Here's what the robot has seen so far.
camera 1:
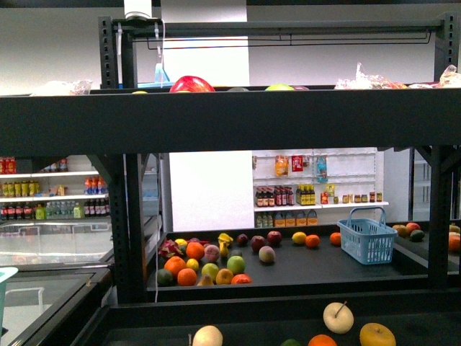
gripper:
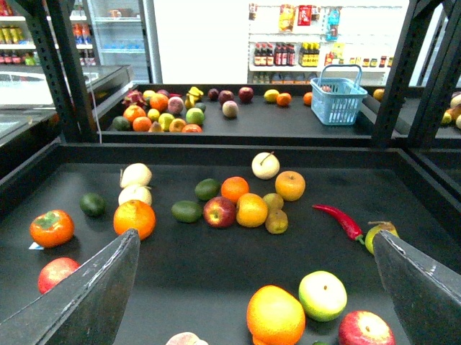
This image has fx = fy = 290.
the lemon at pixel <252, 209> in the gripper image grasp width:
3.0 in
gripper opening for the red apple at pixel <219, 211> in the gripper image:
3.1 in
